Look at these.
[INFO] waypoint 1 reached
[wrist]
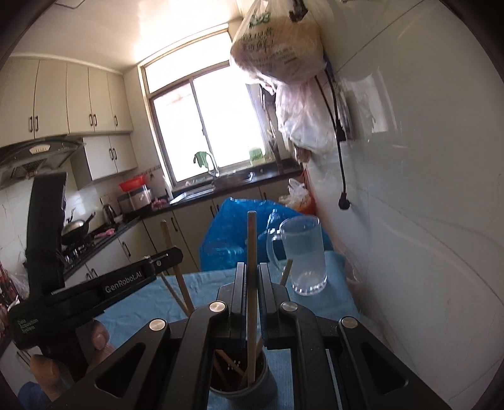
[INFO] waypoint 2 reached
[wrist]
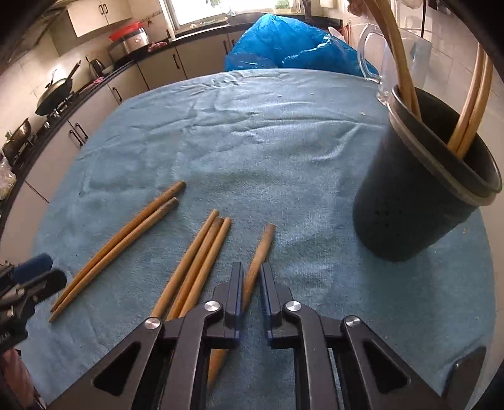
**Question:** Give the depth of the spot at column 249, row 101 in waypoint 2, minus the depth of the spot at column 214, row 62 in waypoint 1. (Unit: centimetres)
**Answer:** -134 centimetres

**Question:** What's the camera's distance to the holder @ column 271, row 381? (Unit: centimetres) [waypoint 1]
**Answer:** approximately 18 centimetres

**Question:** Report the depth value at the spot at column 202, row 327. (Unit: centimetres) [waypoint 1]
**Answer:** approximately 6 centimetres

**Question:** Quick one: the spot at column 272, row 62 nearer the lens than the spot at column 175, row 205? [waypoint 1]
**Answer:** yes

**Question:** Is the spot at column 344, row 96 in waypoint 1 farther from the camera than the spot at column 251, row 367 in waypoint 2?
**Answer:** yes

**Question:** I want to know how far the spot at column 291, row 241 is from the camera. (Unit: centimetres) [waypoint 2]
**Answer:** approximately 14 centimetres

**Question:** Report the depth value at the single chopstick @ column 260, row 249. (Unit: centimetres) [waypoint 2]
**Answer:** approximately 13 centimetres

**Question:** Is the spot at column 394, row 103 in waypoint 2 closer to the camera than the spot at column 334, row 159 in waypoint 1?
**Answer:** yes

